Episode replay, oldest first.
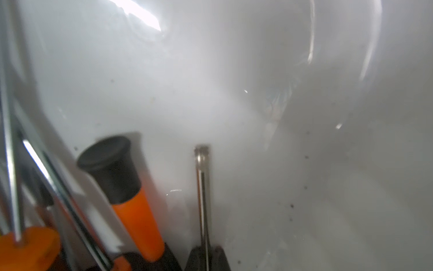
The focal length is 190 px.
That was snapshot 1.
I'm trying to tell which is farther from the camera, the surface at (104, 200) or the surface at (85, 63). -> The surface at (104, 200)
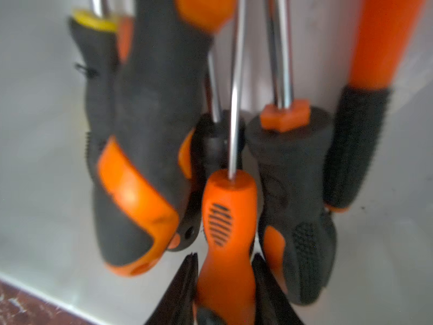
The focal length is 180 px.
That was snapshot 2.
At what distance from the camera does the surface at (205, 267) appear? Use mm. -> 74 millimetres
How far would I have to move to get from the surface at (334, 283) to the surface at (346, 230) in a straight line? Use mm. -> 35 millimetres
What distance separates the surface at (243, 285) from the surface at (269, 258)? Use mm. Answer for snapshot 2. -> 14 millimetres
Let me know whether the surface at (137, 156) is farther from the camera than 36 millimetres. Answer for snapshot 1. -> Yes
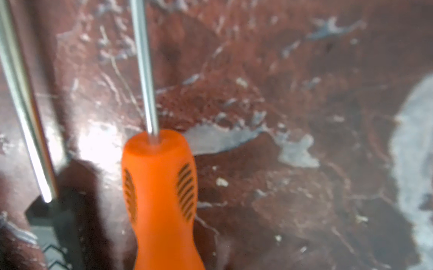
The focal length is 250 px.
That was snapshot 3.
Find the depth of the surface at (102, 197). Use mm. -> 76 millimetres
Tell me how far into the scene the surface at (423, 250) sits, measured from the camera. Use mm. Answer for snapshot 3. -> 91 millimetres
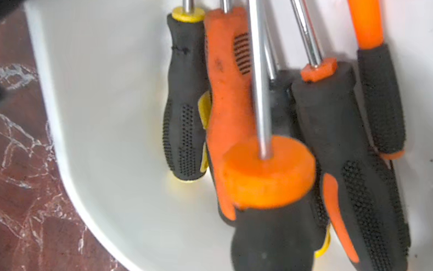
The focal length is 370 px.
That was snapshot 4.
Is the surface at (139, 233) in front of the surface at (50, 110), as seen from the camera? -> No
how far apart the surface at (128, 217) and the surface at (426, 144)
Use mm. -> 131 millimetres
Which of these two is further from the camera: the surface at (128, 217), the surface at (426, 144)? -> The surface at (128, 217)
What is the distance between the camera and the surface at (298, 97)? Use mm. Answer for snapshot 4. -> 138 millimetres
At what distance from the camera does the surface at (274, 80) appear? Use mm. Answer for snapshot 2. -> 59 millimetres
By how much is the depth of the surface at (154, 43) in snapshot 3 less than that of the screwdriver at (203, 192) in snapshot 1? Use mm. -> 24 millimetres
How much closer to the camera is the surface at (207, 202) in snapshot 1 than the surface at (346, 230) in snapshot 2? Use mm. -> 32 millimetres
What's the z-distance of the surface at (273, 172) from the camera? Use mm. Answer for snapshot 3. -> 74 millimetres
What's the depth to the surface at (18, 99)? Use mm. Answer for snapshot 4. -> 274 millimetres
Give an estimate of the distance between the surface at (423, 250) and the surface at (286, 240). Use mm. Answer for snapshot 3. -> 42 millimetres
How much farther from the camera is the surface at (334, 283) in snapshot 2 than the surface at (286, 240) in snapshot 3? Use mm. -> 33 millimetres
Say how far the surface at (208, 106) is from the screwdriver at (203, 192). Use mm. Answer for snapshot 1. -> 34 millimetres
